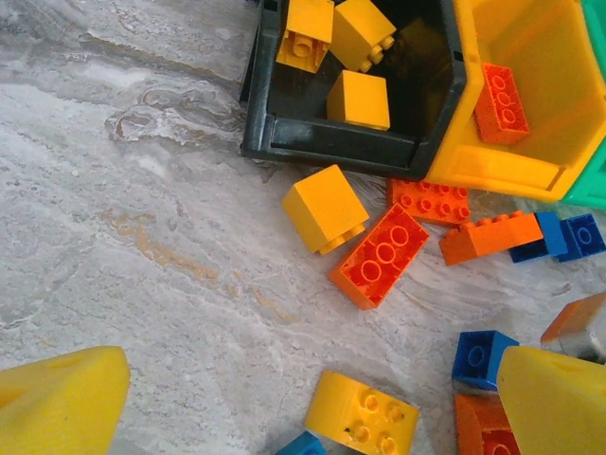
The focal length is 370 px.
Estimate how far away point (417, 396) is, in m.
0.230
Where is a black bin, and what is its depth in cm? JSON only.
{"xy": [331, 142], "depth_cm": 22.0}
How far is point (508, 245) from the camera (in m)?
0.248
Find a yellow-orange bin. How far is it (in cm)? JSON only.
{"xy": [530, 57], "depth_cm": 30.4}
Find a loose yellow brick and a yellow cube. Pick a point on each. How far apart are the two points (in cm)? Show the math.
Loose yellow brick: pixel (362, 413), depth ≈ 19.7 cm
Yellow cube: pixel (324, 208), depth ≈ 21.2 cm
Offset in the image plane ≈ 11.2 cm
Depth offset = 21.2 - 19.7 = 1.5 cm
Distance = √(offset in the image plane² + depth offset²) = √(11.2² + 1.5²) = 11.3 cm
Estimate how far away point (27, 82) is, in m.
0.211
